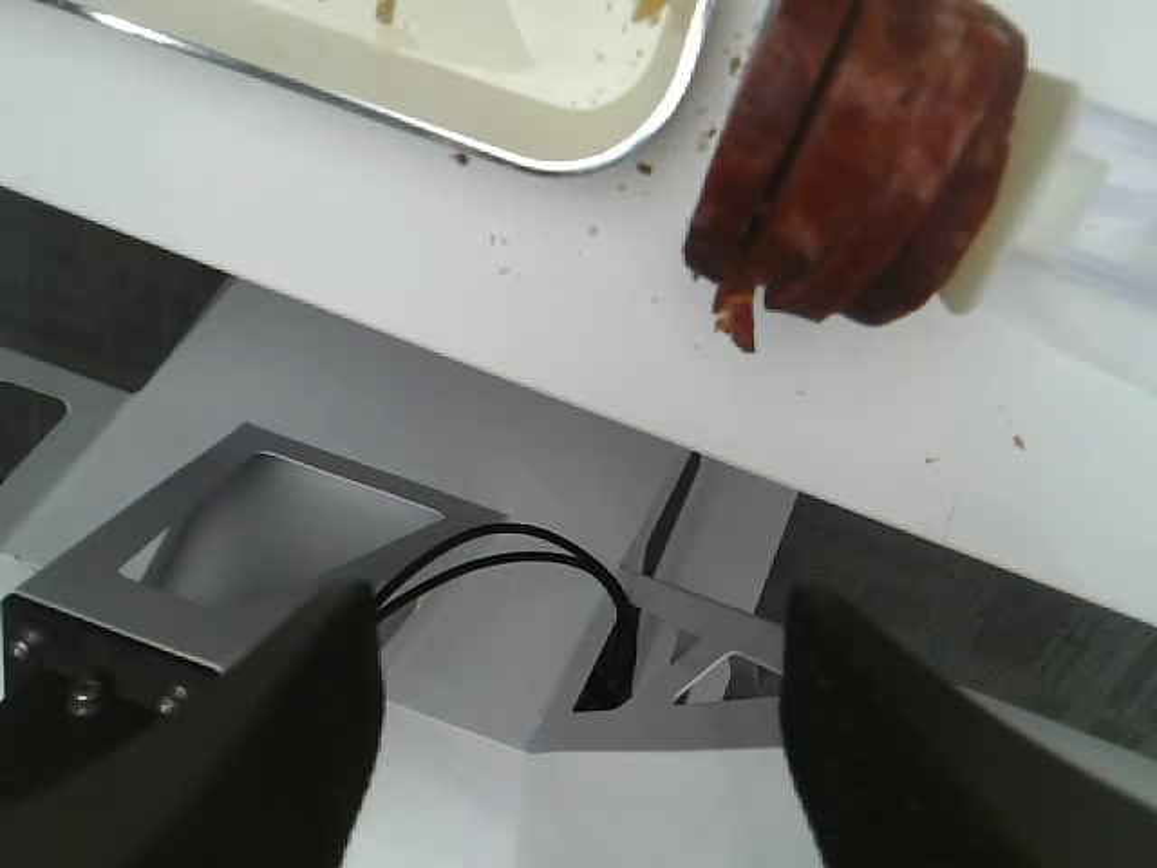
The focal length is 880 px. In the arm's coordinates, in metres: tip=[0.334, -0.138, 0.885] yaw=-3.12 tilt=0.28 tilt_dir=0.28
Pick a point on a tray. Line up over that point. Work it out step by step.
Tray: at (545, 85)
Spot straight below the gripper: (705, 341)
Gap right in the picture ≈ -0.041 m
Gap up in the picture ≈ 0.059 m
Picture right, in the arm's axes = (cos(yaw), sin(yaw)) = (cos(-3.12), sin(-3.12)) = (-1.000, -0.022)
Picture up, in the arm's axes = (-sin(yaw), cos(yaw)) = (0.022, -1.000)
Move = gap right * picture right + gap up * picture up = -0.041 * (-1.000, -0.022) + 0.059 * (0.022, -1.000) = (0.042, -0.058) m
Goal = tip + move = (0.334, -0.138) + (0.042, -0.058) = (0.376, -0.196) m
Distance to move = sqrt(0.042^2 + (-0.058)^2) = 0.072 m
Lined up to begin with (within 0.02 m)? 0.072 >= 0.02, so no
